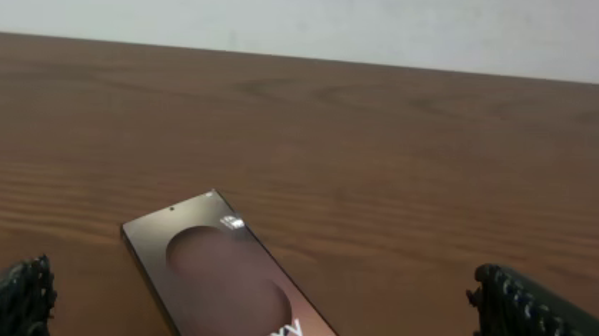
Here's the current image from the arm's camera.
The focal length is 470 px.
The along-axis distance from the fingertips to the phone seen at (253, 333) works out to 11.1 centimetres.
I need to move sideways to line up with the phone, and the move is 1.2 centimetres to the left.
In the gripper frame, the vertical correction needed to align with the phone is 14.7 centimetres down.
